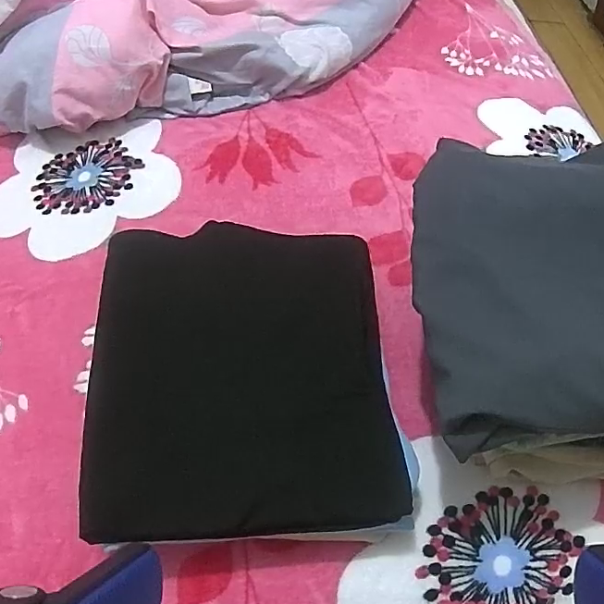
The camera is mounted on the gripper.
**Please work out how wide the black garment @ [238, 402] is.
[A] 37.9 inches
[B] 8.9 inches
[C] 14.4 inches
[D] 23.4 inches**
B

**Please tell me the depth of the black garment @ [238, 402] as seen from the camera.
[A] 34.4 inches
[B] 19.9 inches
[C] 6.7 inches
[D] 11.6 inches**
B

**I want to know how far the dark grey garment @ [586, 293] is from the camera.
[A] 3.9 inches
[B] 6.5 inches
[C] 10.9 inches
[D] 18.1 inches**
D

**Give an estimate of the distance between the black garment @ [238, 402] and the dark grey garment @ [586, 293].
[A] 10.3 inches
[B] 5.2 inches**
A

